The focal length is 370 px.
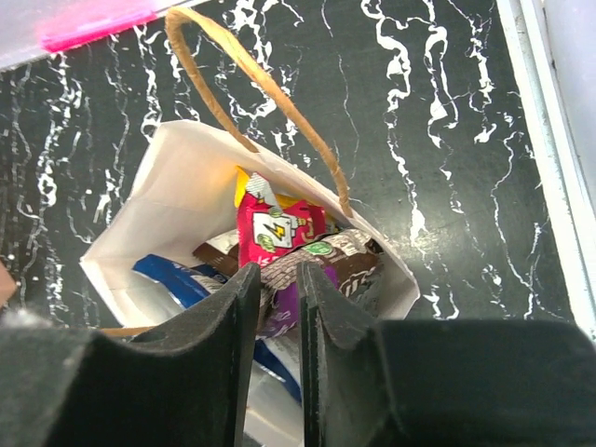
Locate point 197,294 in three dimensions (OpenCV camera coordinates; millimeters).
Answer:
(-55, 37, 200)

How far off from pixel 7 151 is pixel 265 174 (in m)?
0.441

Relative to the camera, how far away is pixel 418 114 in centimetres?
35.2

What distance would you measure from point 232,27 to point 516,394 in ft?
1.512

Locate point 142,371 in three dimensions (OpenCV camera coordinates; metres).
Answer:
(-0.019, 0.018, 0.045)

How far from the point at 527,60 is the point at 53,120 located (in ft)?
1.778

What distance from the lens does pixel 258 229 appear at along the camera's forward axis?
8.15 inches

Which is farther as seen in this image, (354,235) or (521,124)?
(521,124)

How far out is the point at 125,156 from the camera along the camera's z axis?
1.406ft

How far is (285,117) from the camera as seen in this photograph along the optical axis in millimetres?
385

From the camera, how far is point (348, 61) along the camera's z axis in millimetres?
374

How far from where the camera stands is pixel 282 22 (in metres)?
0.397

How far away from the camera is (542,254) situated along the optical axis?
31.4 centimetres

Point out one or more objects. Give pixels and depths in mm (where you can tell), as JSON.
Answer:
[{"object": "pink packet", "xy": [270, 228], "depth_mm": 211}, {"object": "paper bag", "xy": [177, 177], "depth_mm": 204}, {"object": "purple-brown packet", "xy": [326, 265]}]

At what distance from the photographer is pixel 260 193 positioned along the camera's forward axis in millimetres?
216

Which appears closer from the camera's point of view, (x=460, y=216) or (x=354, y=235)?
(x=354, y=235)

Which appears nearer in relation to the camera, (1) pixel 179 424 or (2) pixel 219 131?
(1) pixel 179 424

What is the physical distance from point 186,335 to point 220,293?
1.26 inches
